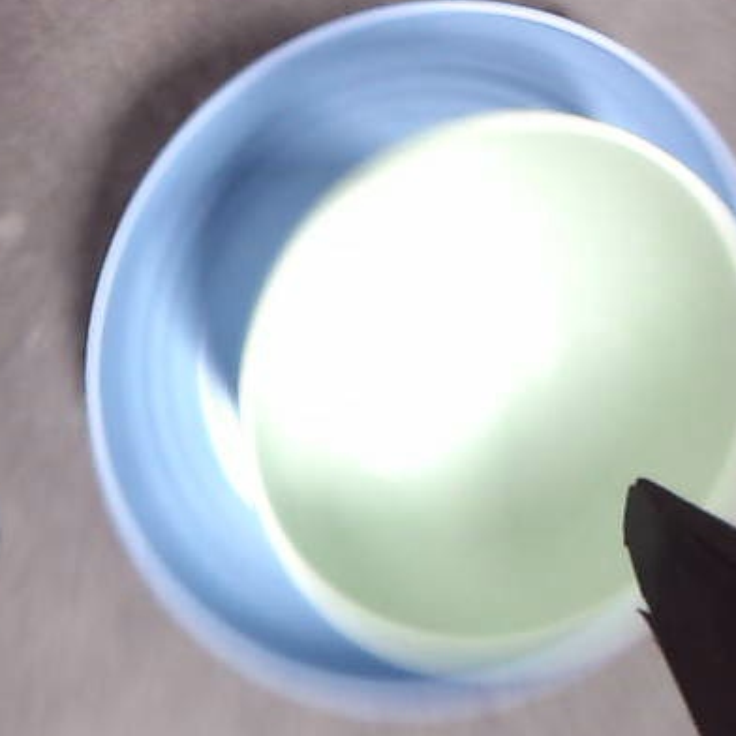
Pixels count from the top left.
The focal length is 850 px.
Looking at this frame, should the TCP go left to align with the blue plate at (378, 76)? True or false? False.
What distance lies between the green bowl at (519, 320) and the tips of the gripper? 15.4 centimeters.
Would the gripper still be short of the blue plate after advancing 7 centimeters in the direction it points? True or false? True.
In its own camera frame, must the tool tip rise or drop to point straight at the blue plate? Up.
